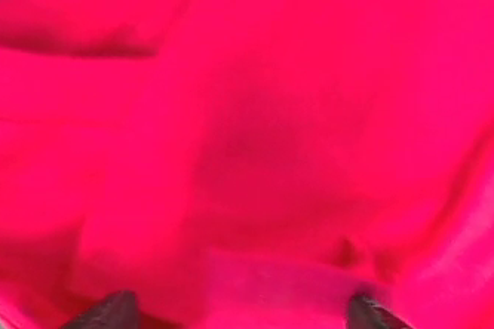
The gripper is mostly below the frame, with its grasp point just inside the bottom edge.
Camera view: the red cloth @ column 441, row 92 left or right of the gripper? right
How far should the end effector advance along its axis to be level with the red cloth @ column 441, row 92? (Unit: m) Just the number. 0.060
